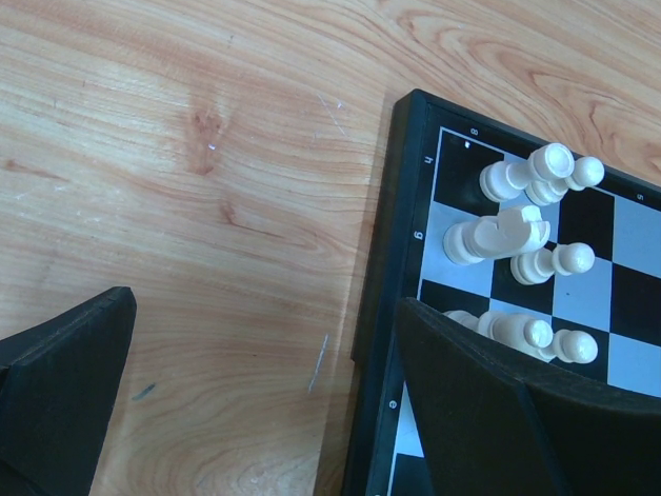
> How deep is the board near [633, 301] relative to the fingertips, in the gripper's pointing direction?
The gripper's remaining advance to be level with the board near [633, 301] is 31 mm.
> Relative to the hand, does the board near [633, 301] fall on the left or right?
The lateral correction needed for the board near [633, 301] is to the right.
